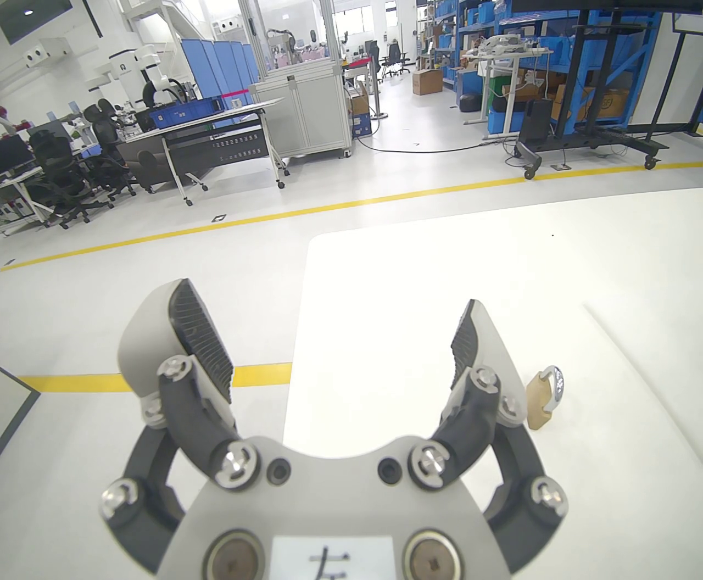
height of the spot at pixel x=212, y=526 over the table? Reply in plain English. It's 22.5 centimetres up.
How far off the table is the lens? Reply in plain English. It's 28.9 centimetres up.
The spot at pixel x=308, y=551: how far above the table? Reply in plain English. It's 22.2 centimetres up.
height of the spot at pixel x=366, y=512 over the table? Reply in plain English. It's 21.9 centimetres up.
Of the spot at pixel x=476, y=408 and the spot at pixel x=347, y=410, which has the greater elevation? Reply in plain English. It's the spot at pixel x=476, y=408.
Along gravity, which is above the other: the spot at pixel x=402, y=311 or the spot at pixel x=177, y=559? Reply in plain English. The spot at pixel x=177, y=559 is higher.
